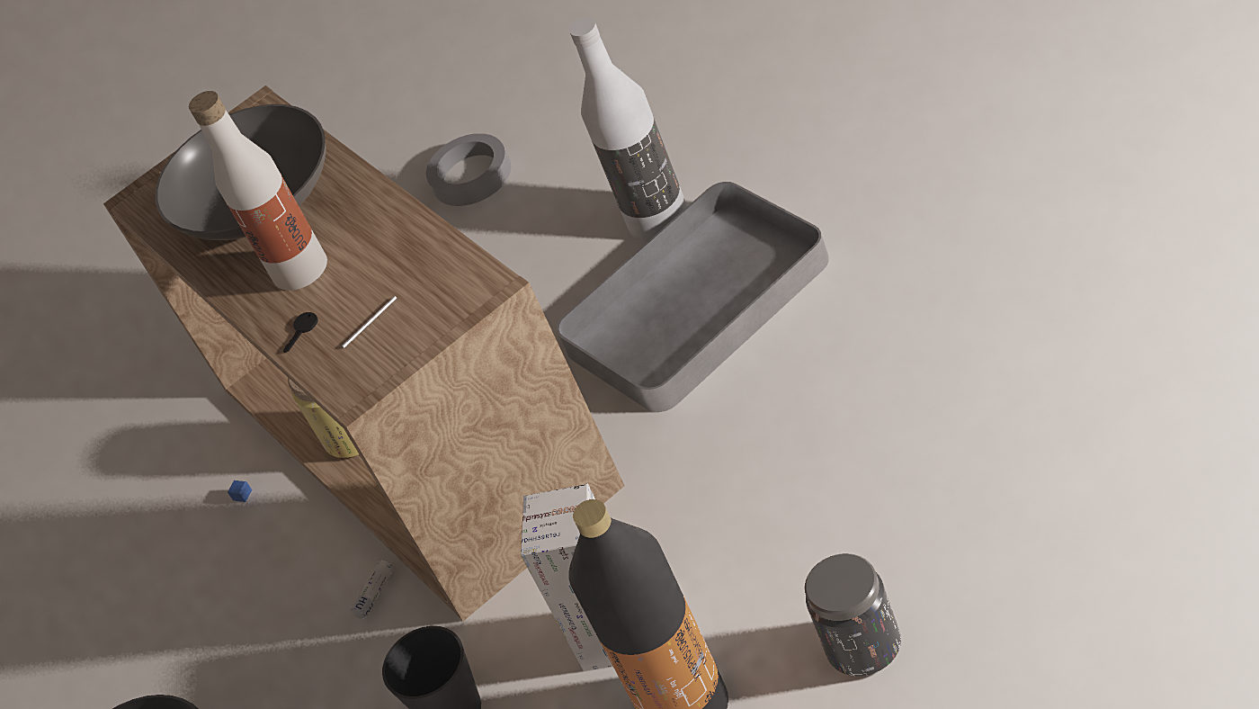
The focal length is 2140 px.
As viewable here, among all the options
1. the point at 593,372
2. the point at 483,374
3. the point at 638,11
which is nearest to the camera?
the point at 483,374

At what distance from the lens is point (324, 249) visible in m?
2.193

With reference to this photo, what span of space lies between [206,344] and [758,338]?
2.137ft

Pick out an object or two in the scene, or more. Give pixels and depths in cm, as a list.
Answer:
- block [239, 490]: 243.5 cm

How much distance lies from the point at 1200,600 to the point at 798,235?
2.244ft

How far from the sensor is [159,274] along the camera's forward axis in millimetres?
2424

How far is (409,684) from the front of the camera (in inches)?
84.42

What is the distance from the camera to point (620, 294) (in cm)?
248.4

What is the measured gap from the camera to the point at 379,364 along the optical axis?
205.4 cm

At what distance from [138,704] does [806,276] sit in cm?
85.7

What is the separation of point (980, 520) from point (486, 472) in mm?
495

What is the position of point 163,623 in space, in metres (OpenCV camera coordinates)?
(-0.513, 0.295, 2.358)

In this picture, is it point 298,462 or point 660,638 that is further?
point 298,462

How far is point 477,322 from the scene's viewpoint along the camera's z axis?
205.3cm

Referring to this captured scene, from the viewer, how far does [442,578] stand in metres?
2.186

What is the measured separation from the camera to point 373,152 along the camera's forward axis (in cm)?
280.5

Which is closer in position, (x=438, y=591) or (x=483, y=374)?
(x=483, y=374)

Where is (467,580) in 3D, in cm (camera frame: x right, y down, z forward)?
(-16.7, 23.3, 221.0)
